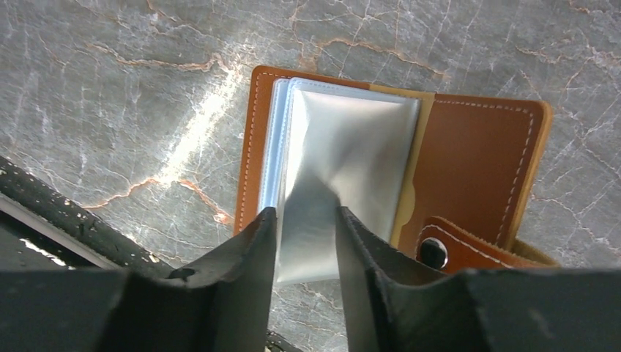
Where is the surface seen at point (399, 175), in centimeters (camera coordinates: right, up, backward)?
(4.3, 0.1, -14.9)

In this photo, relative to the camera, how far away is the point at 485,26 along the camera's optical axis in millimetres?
151

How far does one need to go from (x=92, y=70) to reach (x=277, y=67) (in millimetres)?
94

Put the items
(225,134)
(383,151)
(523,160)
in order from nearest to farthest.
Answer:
(523,160)
(383,151)
(225,134)

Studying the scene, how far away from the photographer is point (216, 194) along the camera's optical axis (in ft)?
0.565

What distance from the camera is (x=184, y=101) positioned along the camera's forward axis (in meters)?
0.161

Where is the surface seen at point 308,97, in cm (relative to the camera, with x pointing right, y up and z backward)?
(0.0, 3.2, -12.6)

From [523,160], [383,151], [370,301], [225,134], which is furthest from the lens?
[225,134]

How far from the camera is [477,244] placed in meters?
0.089

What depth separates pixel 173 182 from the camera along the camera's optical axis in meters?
0.171

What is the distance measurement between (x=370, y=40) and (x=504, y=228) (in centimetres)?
10.4

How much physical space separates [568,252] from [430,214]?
0.364 ft

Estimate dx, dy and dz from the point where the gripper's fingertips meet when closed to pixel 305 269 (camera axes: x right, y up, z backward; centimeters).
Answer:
(-0.1, -2.8, -0.5)

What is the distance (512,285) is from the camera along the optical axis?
33mm

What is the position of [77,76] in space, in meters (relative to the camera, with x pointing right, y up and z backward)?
(-0.117, 0.051, -0.159)

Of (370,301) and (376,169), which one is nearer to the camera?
(370,301)

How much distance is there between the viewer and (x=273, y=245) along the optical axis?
134mm

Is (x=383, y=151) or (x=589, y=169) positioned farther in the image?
(x=589, y=169)

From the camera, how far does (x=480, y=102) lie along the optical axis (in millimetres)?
111

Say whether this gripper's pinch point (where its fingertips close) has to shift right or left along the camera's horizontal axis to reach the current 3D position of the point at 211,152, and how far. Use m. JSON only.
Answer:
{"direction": "left", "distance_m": 0.050}

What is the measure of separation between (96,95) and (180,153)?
51 mm

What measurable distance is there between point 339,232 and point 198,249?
89mm

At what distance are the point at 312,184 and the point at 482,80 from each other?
10.1 cm

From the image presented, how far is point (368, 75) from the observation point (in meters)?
0.157

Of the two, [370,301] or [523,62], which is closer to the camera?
[370,301]

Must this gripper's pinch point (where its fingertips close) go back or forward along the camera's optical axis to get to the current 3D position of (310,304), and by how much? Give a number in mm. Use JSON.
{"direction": "forward", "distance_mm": 37}

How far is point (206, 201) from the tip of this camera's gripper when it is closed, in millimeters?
60
